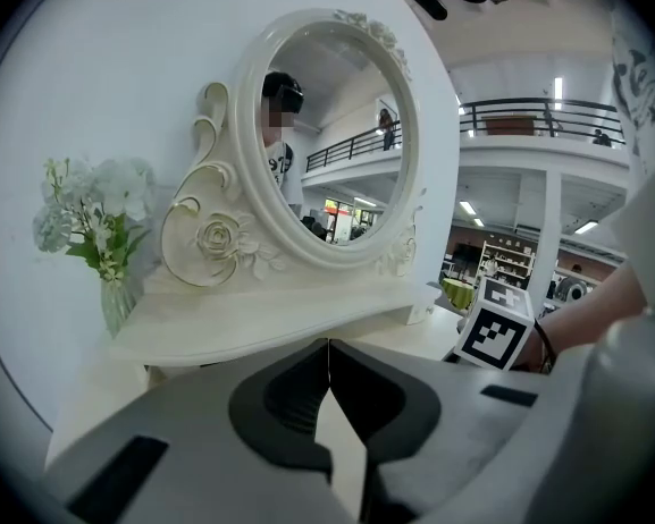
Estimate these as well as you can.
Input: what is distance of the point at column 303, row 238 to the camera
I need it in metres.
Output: approx. 0.303m
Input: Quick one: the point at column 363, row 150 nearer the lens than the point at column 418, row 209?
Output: no
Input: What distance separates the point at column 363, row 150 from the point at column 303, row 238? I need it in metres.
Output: approx. 4.531m
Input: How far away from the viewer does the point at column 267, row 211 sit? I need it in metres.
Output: approx. 0.254m
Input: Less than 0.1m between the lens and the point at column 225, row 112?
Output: no
